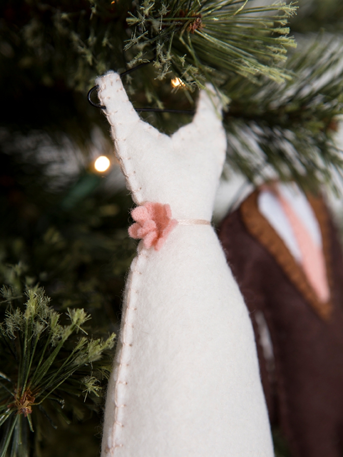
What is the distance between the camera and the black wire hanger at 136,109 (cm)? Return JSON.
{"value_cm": 12.1}
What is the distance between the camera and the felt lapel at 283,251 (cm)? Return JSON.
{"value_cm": 17.4}
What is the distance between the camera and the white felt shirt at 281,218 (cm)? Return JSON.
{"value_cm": 17.9}
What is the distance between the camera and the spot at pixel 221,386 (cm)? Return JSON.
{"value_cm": 10.8}
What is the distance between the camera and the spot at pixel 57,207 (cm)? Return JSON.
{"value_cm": 17.6}
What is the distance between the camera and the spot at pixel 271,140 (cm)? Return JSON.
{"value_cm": 15.8}
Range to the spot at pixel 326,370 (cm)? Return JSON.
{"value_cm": 17.7}
